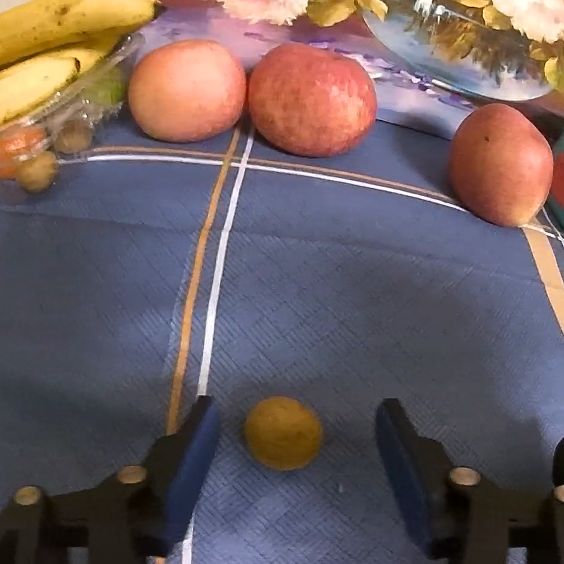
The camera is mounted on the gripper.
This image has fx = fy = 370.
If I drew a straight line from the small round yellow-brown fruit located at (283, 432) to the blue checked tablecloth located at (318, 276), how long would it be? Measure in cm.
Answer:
7.7 cm.
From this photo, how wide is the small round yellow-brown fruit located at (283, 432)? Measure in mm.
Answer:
27 mm.
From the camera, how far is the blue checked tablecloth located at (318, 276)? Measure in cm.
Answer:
16.6 cm.
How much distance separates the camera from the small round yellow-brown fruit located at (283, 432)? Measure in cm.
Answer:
11.4 cm.
